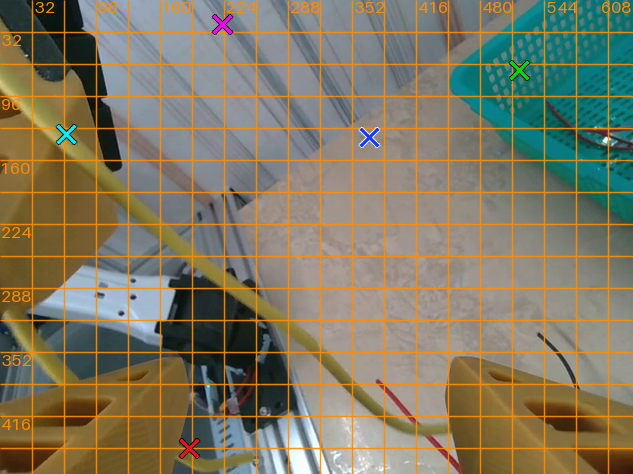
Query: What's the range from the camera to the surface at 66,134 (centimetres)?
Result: 6.1
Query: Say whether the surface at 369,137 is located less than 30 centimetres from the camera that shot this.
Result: Nope.
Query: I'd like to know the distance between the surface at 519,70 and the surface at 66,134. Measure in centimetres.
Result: 50.9
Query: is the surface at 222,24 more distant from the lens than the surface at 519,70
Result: Yep.
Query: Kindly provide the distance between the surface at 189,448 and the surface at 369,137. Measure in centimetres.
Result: 49.9
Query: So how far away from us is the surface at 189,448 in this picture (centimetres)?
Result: 48.5
